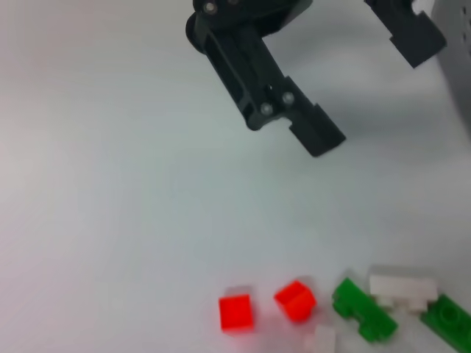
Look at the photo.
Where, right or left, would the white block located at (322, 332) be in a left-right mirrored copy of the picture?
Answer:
left
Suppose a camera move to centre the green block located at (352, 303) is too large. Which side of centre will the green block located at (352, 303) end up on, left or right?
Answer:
left
